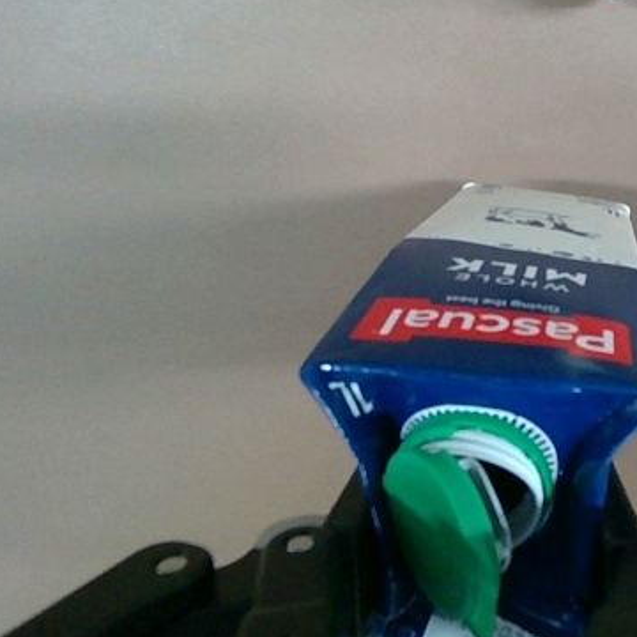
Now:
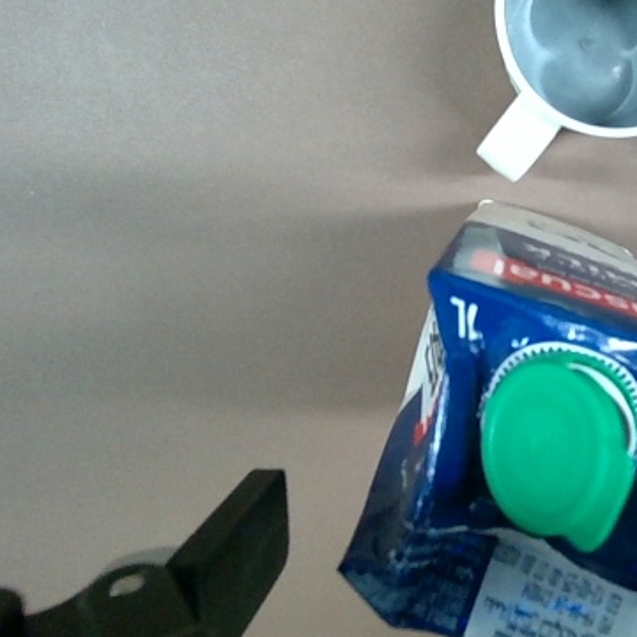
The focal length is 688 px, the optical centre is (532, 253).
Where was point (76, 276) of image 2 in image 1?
[209, 123]
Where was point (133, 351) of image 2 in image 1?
[264, 191]
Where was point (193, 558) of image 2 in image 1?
on the gripper
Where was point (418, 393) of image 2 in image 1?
moved
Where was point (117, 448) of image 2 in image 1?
[256, 281]
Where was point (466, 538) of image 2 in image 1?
moved
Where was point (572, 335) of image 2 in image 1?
moved
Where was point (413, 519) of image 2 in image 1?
moved
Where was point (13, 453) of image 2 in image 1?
[166, 289]
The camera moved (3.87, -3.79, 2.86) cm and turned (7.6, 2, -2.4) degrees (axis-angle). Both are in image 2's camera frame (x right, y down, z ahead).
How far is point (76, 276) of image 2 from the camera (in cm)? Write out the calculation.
Same point in image 1: (209, 123)
Lens distortion: small
Without the rotation = (209, 123) rotated by (-7.6, -2, 2.4) degrees = (189, 201)
Shift in x = 189 − 76 = 113 px
Pixels from centre = 189 − 532 = -343 px
Depth = (focal length × move right − pixels from centre × move ahead) / shift = (688 × 3.87 − (-343) × 2.86) / 113 = (2662.56 − (-980.98)) / 113 = 3643.54 / 113 = 32.2 cm
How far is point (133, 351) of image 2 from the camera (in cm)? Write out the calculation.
Same point in image 1: (264, 191)
Lens distortion: small
Without the rotation = (264, 191) rotated by (-7.6, -2, 2.4) degrees = (238, 270)
Shift in x = 238 − 133 = 105 px
Pixels from centre = 238 − 532 = -294 px
Depth = (focal length × move right − pixels from centre × move ahead) / shift = (688 × 3.87 − (-294) × 2.86) / 105 = (2662.56 − (-840.84)) / 105 = 3503.4 / 105 = 33.4 cm
